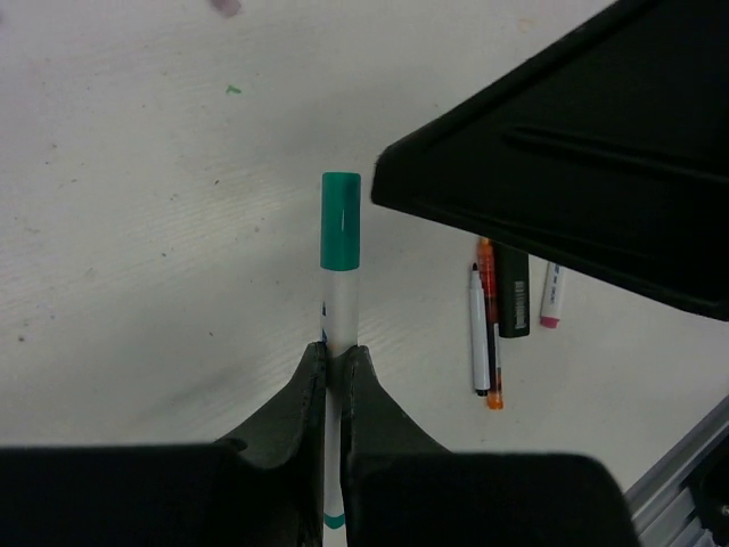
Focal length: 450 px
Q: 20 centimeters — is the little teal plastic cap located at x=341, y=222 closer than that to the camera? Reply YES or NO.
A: YES
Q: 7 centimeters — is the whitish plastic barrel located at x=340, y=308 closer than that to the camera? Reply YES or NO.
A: NO
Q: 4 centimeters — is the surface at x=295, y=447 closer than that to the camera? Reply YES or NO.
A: NO
